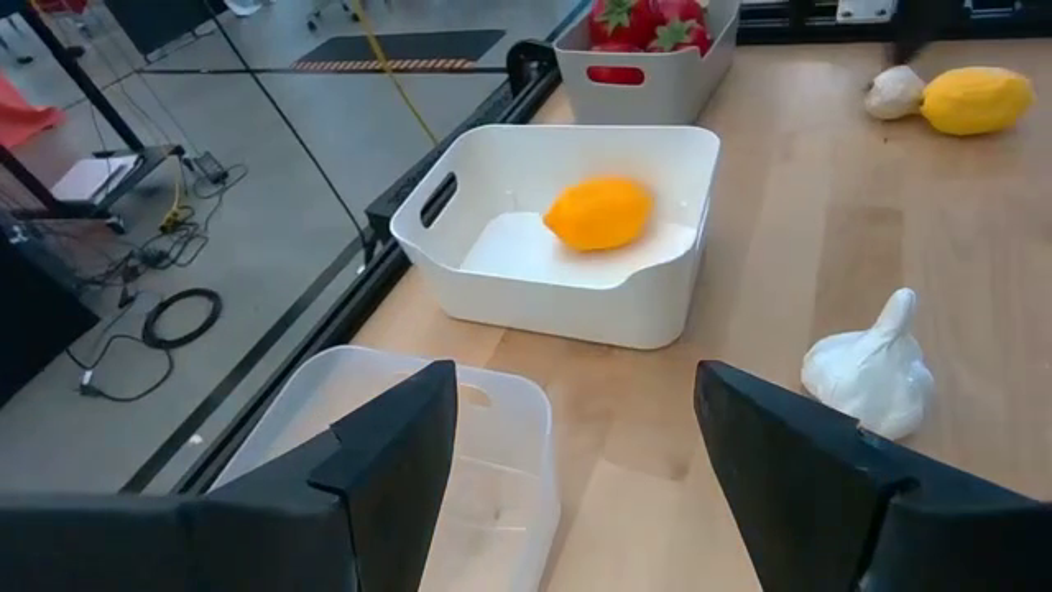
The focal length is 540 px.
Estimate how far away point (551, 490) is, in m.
0.26
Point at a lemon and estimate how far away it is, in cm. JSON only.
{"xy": [599, 212], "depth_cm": 37.7}
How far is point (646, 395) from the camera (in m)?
0.31
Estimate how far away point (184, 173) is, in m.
2.70
